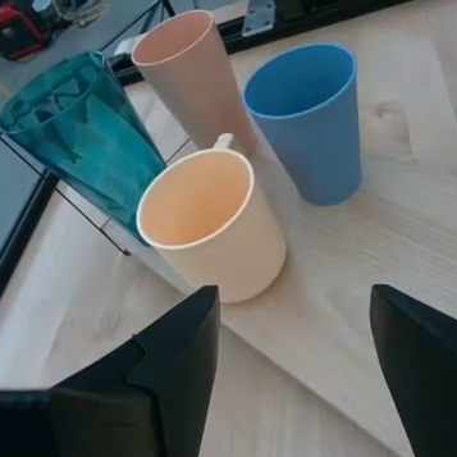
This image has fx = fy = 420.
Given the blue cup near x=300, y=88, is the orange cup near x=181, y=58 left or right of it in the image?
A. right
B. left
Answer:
B
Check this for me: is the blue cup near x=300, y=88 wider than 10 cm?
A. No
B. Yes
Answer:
A
